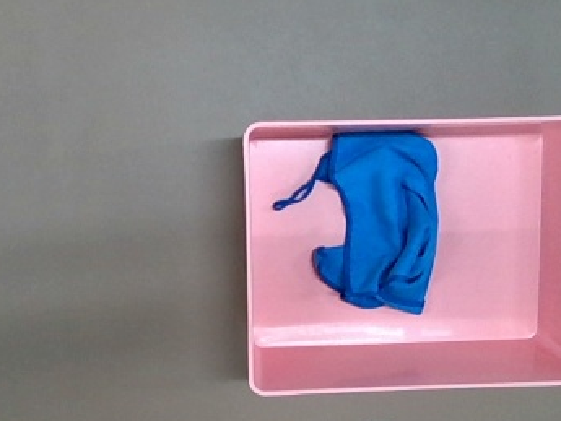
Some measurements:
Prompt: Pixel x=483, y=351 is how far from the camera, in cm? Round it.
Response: approximately 67 cm

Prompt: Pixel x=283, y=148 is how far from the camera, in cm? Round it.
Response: approximately 64 cm

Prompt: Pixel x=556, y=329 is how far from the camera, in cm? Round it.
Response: approximately 67 cm

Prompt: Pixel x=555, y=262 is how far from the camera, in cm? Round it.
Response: approximately 66 cm

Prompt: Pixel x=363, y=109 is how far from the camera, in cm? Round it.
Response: approximately 64 cm

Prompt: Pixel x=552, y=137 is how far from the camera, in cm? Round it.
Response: approximately 66 cm

